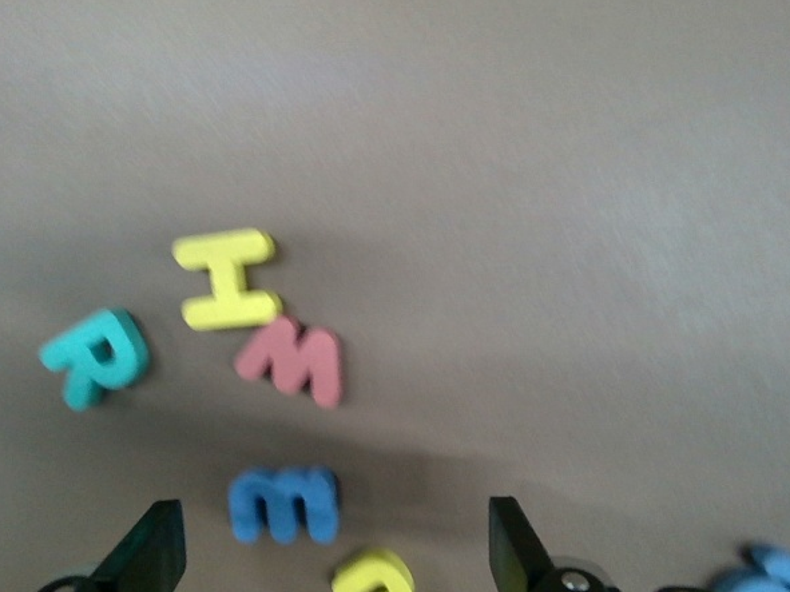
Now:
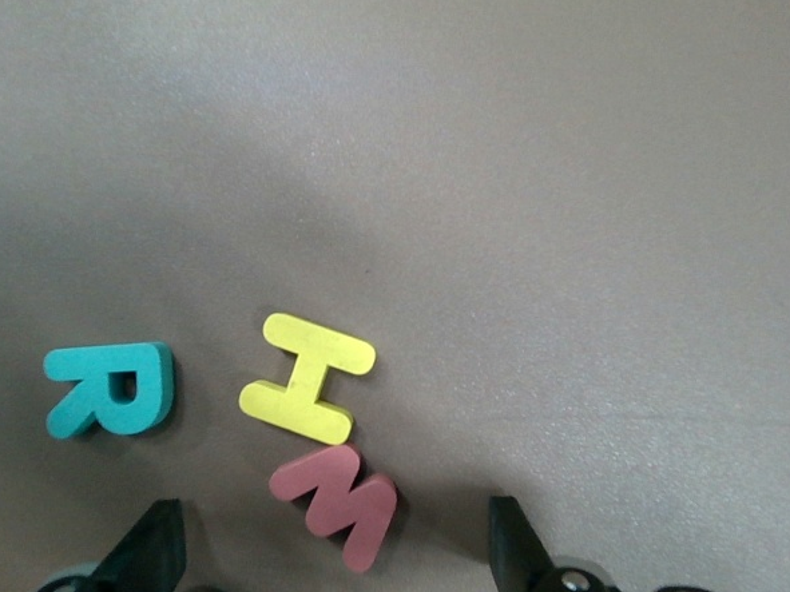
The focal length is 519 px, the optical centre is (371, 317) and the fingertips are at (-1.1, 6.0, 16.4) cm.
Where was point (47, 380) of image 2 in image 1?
[49, 370]
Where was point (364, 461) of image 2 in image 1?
[301, 325]
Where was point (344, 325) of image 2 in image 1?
[233, 226]
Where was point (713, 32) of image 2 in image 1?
out of view
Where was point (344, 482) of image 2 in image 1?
[290, 345]
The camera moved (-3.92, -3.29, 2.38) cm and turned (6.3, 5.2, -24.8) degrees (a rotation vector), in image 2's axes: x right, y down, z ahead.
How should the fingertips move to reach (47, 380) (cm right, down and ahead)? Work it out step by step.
In image 1: (49, 370)
Lens distortion: small
Without the rotation = (49, 370) rotated by (-6.3, -5.2, 24.8) degrees = (-24, 271)
Disparity in y = 271 - 380 = -109 px
Pixels from centre = 271 - 317 = -46 px
Depth = (focal length * move down - pixels from centre * move ahead) / disparity = (519 * (-3.29) - (-46) * 2.38) / (-109) = (-1707.51 - (-109.48)) / (-109) = -1598.03 / (-109) = 14.7 cm
Right of the camera = (x - centre x) * depth / focal length = (47 - 371) * 14.7 / 519 = -9.2 cm
Down from the camera = (y - centre y) * depth / focal length = (380 - 317) * 14.7 / 519 = 1.8 cm
From the fingertips = (right, down, depth) - fingertips = (-9.2, 1.8, 14.7) - (-1.1, 6.0, 16.4) = (-8.1, -4.2, -1.7) cm
Between the fingers? no
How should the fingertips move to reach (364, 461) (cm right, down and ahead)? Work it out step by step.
In image 1: (301, 325)
Lens distortion: small
Without the rotation = (301, 325) rotated by (-6.3, -5.2, 24.8) degrees = (244, 340)
Disparity in y = 340 - 461 = -121 px
Pixels from centre = 340 - 317 = 23 px
Depth = (focal length * move down - pixels from centre * move ahead) / disparity = (519 * (-3.29) - 23 * 2.38) / (-121) = (-1707.51 - 54.74) / (-121) = -1762.25 / (-121) = 14.6 cm
Right of the camera = (x - centre x) * depth / focal length = (364 - 371) * 14.6 / 519 = -0.2 cm
Down from the camera = (y - centre y) * depth / focal length = (461 - 317) * 14.6 / 519 = 4.1 cm
From the fingertips = (right, down, depth) - fingertips = (-0.2, 4.1, 14.6) - (-1.1, 6.0, 16.4) = (0.9, -1.9, -1.8) cm
Between the fingers? no
